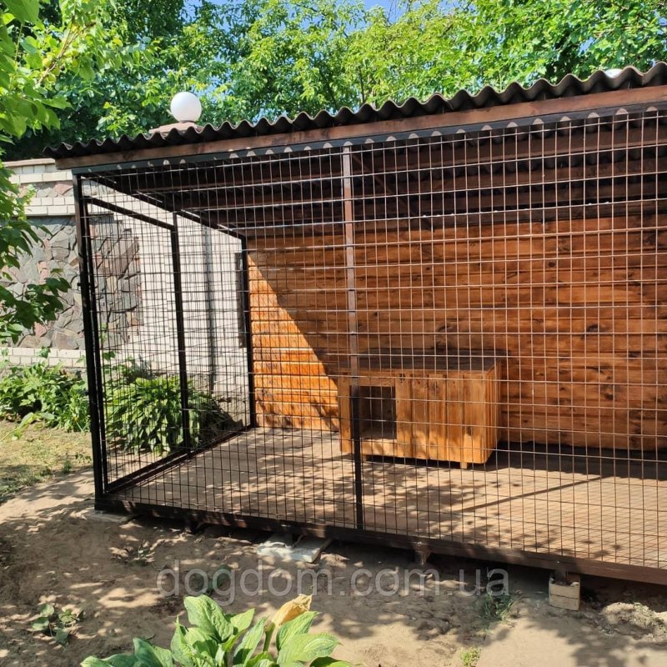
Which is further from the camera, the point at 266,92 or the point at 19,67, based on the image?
the point at 266,92

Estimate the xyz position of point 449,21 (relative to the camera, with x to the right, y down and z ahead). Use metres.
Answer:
(2.67, -7.17, 13.41)

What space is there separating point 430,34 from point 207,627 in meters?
13.6

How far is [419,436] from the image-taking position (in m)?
5.35

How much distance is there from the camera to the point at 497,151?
4.11 m

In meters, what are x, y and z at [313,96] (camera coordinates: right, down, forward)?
(-0.45, -5.18, 12.74)

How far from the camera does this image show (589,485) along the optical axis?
454cm

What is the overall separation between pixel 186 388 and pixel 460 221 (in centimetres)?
322

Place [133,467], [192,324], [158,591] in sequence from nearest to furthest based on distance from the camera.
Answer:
[158,591]
[133,467]
[192,324]

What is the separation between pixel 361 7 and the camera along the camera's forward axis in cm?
1523

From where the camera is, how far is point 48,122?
281 centimetres

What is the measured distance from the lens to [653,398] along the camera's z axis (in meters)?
5.43

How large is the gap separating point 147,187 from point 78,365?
3.99 m

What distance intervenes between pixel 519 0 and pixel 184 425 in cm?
917

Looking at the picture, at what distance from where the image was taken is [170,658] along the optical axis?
2162 mm

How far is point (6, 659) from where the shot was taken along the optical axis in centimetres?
285

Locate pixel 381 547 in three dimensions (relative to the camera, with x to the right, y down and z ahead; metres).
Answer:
(0.33, 1.46, 3.99)

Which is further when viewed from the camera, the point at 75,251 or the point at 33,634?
the point at 75,251

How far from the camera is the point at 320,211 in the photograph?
6.21 metres

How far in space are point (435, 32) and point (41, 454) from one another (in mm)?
11999

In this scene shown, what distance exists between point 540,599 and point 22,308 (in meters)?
3.52

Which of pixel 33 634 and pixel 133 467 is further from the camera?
pixel 133 467

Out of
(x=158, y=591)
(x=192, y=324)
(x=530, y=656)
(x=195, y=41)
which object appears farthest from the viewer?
(x=195, y=41)
